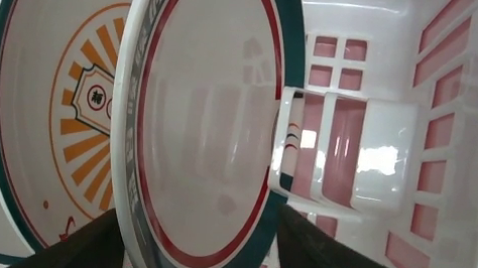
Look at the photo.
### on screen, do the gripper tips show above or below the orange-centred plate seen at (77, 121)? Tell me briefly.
The gripper tips appear below the orange-centred plate seen at (77, 121) in the picture.

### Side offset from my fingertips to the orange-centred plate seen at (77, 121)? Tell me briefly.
From here, 53 mm to the left.

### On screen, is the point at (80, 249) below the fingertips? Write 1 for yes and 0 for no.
1.

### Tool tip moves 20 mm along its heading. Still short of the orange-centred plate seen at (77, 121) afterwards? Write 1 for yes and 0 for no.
1

